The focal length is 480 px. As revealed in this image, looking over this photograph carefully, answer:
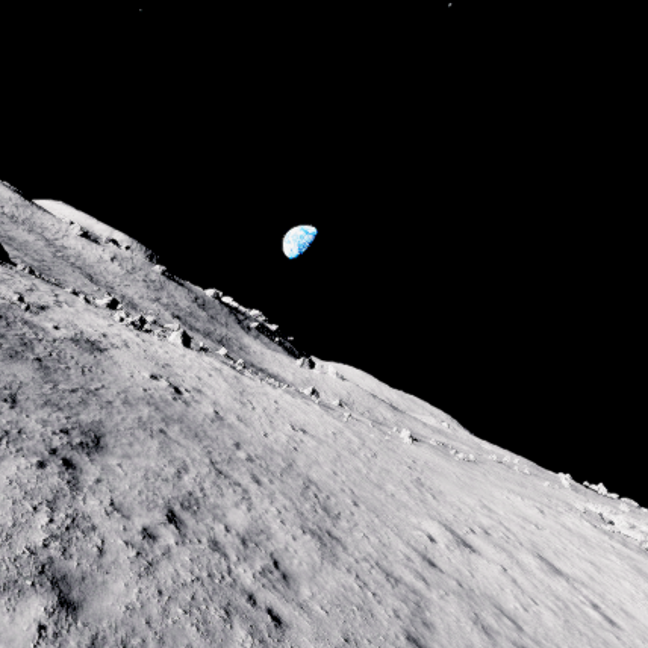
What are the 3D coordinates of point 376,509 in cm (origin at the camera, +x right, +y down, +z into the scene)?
(137, 512, 1470)

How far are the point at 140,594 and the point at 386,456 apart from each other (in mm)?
16574

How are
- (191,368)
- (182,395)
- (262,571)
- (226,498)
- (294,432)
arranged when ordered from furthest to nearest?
(191,368) → (294,432) → (182,395) → (226,498) → (262,571)

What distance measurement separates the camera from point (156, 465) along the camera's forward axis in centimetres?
1019

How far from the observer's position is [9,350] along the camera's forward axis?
41.0ft

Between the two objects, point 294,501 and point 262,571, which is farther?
point 294,501

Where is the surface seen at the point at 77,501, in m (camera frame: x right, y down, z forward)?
(-3.67, 2.59, 7.27)

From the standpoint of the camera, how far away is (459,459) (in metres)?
26.3

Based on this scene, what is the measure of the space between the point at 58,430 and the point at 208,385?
1216 cm

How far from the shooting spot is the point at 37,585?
5.32 m

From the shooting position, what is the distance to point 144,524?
25.3ft

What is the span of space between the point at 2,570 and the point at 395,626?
6250mm

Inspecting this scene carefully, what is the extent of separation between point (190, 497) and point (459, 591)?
6344 millimetres

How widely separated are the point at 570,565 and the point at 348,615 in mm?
11303

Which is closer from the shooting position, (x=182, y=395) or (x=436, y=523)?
(x=436, y=523)

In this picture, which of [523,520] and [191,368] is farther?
[191,368]

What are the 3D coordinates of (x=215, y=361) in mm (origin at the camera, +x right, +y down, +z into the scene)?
(-7309, 2319, 32134)

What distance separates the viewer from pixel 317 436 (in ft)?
67.2

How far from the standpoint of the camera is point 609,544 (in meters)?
20.1

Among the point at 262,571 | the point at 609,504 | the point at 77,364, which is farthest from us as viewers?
the point at 609,504

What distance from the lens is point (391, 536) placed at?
13076 millimetres

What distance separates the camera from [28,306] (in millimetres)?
19124

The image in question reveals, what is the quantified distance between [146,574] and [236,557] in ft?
6.67
